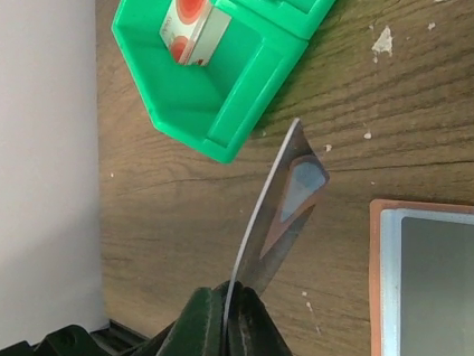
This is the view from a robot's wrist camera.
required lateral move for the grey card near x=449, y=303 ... Right.
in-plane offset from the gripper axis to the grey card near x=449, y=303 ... 4.6 inches right; 3.7 inches down.
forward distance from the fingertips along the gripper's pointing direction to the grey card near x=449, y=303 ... 4.0 inches.
